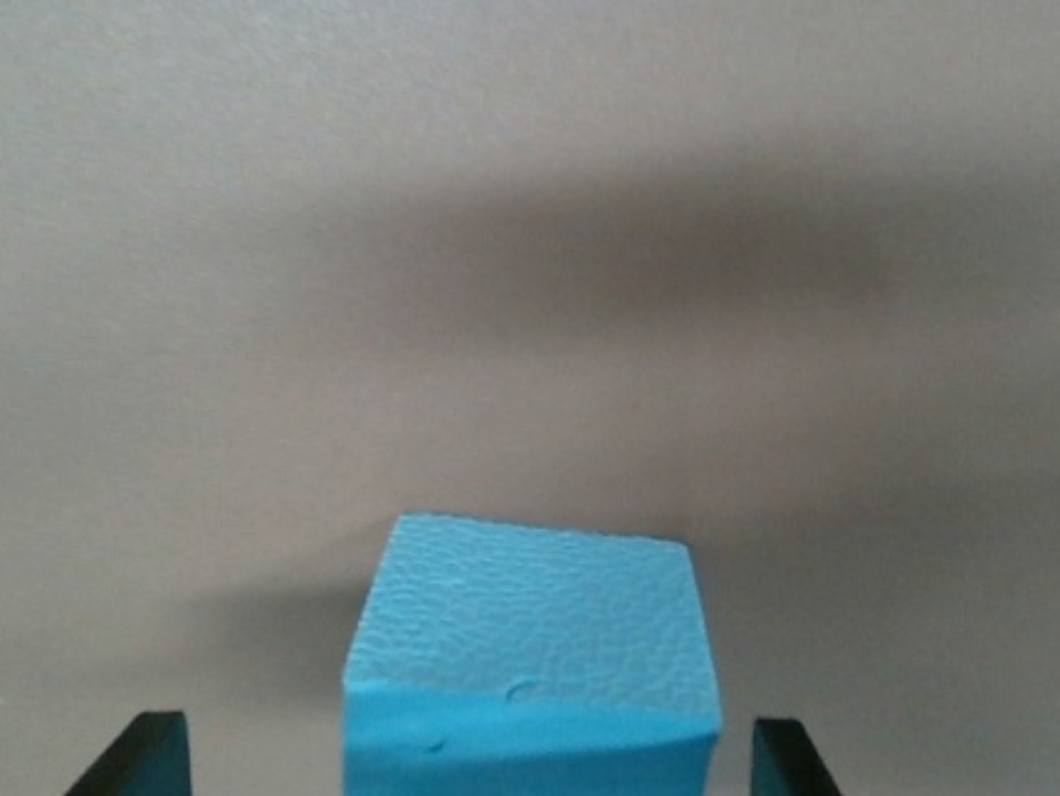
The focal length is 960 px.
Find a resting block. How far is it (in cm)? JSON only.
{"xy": [532, 715], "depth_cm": 14.6}
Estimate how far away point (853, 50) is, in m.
0.170
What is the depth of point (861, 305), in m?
0.183
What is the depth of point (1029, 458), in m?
0.192
